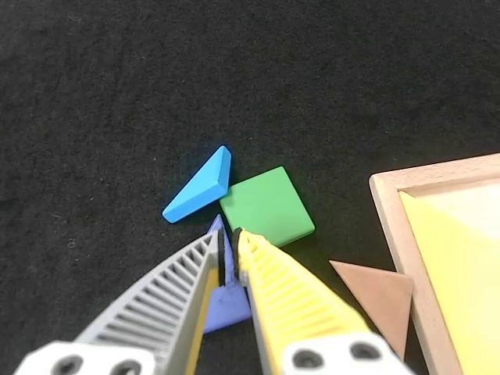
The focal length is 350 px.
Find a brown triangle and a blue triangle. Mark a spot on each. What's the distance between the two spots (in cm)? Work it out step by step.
Brown triangle: pixel (378, 297), depth ≈ 15.5 cm
Blue triangle: pixel (200, 191), depth ≈ 16.4 cm
Gap in the image plane ≈ 9.1 cm
Depth gap = 16.4 - 15.5 = 0.9 cm
Distance = sqrt(gap in the image plane^2 + depth gap^2) = sqrt(9.1^2 + 0.9^2) = 9.1 cm
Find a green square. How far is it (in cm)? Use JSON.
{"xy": [267, 206], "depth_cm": 16.7}
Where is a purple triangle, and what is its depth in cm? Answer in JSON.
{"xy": [226, 306], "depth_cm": 14.9}
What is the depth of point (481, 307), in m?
0.156
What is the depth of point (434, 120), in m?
0.198
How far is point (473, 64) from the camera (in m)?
0.213
